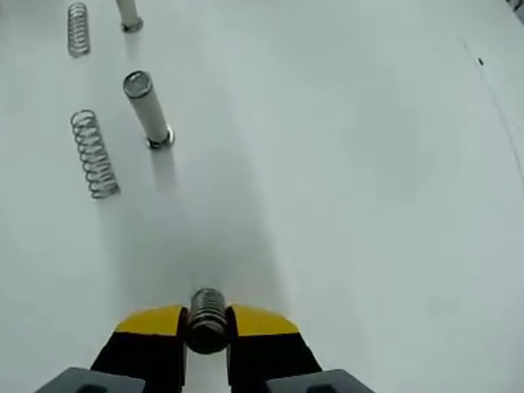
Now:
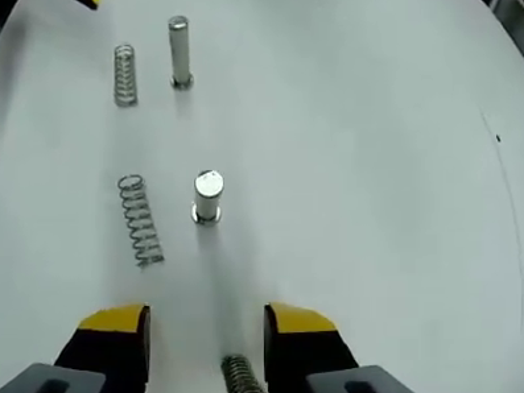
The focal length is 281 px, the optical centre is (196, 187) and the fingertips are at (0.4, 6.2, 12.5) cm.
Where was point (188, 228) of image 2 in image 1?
[142, 157]
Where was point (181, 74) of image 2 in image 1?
[129, 18]
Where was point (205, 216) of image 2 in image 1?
[157, 140]
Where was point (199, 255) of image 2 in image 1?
[155, 182]
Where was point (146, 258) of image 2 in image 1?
[101, 190]
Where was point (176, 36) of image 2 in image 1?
out of view
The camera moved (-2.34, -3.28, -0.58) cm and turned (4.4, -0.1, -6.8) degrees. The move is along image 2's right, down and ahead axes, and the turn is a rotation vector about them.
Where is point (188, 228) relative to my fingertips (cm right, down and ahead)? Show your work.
In image 1: (142, 157)
Lens distortion: small
Without the rotation = (142, 157) rotated by (-4.4, 0.1, 6.8) degrees = (145, 173)
Parallax in y = 173 - 228 = -55 px
Pixels from centre = 173 - 187 = -14 px
Depth = (focal length * move down - pixels from centre * move ahead) / parallax = (281 * (-3.28) - (-14) * (-0.58)) / (-55) = (-921.68 - 8.12) / (-55) = -929.8 / (-55) = 16.9 cm
Right of the camera = (x - centre x) * depth / focal length = (188 - 196) * 16.9 / 281 = -0.5 cm
Down from the camera = (y - centre y) * depth / focal length = (228 - 187) * 16.9 / 281 = 2.5 cm
Offset = (right, down, depth) - fingertips = (-0.5, 2.5, 16.9) - (0.4, 6.2, 12.5) = (-0.9, -3.7, 4.4) cm
Between the fingers? no
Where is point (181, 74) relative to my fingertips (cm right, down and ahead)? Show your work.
In image 1: (129, 18)
Lens distortion: too large to triangulate
Estimated depth ~ 18.0 cm
Right of the camera ~ -1.0 cm
Down from the camera ~ -7.7 cm
Offset = (right, down, depth) - fingertips = (-1.0, -7.7, 18.0) - (0.4, 6.2, 12.5) = (-1.4, -13.9, 5.5) cm
Between the fingers? no
